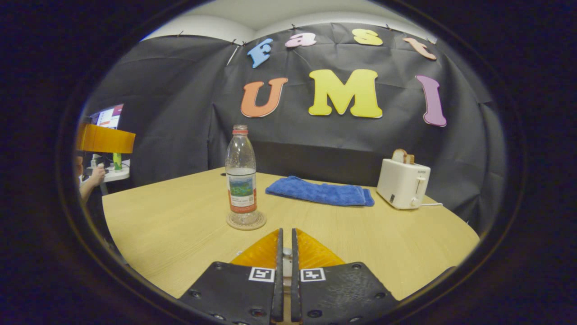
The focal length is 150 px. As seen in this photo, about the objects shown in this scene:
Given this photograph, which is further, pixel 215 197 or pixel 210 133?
pixel 210 133

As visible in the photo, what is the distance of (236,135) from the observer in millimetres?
259

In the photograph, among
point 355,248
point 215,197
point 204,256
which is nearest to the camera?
point 204,256

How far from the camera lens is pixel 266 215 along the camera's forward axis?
364mm

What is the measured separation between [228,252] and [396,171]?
540mm

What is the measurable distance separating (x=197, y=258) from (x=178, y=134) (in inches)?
39.48

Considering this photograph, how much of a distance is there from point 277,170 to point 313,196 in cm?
44.3

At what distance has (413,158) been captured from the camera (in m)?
0.389

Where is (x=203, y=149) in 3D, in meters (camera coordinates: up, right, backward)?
(0.239, -0.647, -1.008)

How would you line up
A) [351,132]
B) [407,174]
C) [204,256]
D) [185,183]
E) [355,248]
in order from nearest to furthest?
1. [204,256]
2. [355,248]
3. [407,174]
4. [185,183]
5. [351,132]

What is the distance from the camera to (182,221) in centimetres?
27.0

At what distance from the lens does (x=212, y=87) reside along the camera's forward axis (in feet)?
2.832

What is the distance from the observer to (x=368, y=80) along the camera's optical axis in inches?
19.93

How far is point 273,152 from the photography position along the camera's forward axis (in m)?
0.868

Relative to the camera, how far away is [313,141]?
2.429 feet

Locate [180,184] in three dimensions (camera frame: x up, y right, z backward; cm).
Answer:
(-4.2, -47.6, -54.3)

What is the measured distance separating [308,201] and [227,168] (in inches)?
11.42

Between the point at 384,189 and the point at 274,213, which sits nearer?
the point at 274,213

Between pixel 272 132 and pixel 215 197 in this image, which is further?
pixel 272 132

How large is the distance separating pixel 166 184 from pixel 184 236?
18.54 inches

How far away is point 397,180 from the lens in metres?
0.396

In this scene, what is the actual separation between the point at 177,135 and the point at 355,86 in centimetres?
115.2

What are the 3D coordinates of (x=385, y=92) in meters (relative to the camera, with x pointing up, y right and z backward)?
(0.452, 0.472, -0.483)
